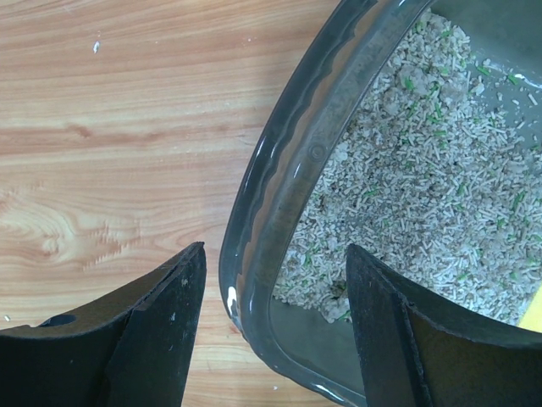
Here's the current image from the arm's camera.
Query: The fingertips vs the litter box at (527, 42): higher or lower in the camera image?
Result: lower
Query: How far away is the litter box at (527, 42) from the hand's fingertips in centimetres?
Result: 20.6
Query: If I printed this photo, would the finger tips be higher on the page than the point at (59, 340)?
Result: yes
